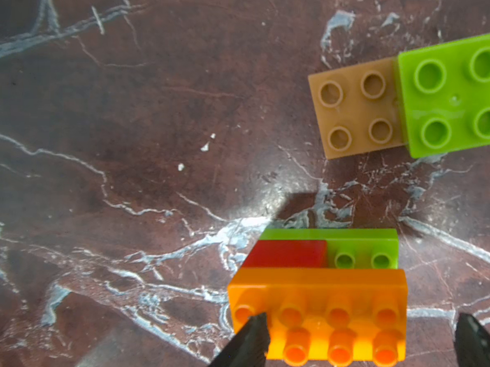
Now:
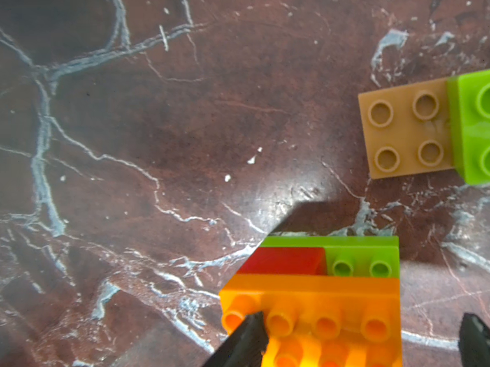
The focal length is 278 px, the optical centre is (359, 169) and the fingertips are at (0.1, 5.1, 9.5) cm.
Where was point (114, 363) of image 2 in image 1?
out of view
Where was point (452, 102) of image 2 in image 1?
[397, 80]
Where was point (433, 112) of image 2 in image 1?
[381, 91]
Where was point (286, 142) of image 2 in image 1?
[240, 127]
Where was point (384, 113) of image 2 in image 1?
[334, 93]
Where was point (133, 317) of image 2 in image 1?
[89, 319]
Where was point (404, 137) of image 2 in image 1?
[354, 117]
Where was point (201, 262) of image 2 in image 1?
[159, 255]
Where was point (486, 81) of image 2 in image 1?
[422, 58]
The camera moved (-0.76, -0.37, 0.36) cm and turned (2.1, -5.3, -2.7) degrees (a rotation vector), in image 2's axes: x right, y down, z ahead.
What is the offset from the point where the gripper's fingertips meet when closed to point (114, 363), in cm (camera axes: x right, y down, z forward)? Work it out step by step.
Match in image 1: out of view, so can't triangulate
Estimated depth ≈ 17.1 cm
Right of the camera ≈ -15.1 cm
Down from the camera ≈ 11.2 cm
From the fingertips = (right, down, depth) - fingertips = (-15.1, 11.2, 17.1) - (0.1, 5.1, 9.5) = (-15.2, 6.1, 7.6) cm
Between the fingers? no
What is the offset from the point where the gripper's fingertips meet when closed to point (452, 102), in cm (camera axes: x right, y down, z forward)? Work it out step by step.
Match in image 1: (397, 80)
Lens distortion: small
Corrected for the turn = (397, 80) rotated by (-2.1, 5.3, 2.7) degrees = (427, 92)
Shift in x = 427 - 452 = -25 px
Pixels from centre = 427 - 359 = 68 px
Depth = (focal length × move right - pixels from centre × move ahead) / shift = (278 × (-0.76) - 68 × 0.36) / (-25) = (-211.28 - 24.48) / (-25) = -235.76 / (-25) = 9.4 cm
Right of the camera = (x - centre x) × depth / focal length = (452 - 359) × 9.4 / 278 = 3.1 cm
Down from the camera = (y - centre y) × depth / focal length = (102 - 169) × 9.4 / 278 = -2.3 cm
From the fingertips = (right, down, depth) - fingertips = (3.1, -2.3, 9.4) - (0.1, 5.1, 9.5) = (3.0, -7.4, -0.1) cm
Between the fingers? no
